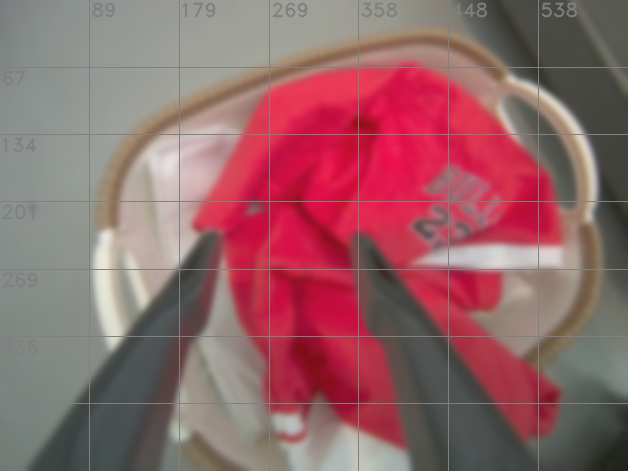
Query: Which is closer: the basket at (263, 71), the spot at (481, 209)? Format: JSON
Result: {"value": "basket at (263, 71)"}
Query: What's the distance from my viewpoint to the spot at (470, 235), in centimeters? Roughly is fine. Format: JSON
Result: {"value_cm": 23}
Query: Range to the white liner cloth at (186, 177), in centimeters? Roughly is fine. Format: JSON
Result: {"value_cm": 21}
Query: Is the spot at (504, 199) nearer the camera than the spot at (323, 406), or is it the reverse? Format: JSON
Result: {"value": "spot at (323, 406)"}
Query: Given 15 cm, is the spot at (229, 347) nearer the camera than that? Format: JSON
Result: {"value": false}
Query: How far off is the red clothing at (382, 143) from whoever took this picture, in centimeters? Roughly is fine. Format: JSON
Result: {"value_cm": 24}
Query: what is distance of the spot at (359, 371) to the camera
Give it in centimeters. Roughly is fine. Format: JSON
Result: {"value_cm": 18}
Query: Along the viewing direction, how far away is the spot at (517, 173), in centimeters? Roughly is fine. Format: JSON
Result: {"value_cm": 23}
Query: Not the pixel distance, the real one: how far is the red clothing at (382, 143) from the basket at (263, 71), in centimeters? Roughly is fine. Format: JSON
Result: {"value_cm": 10}
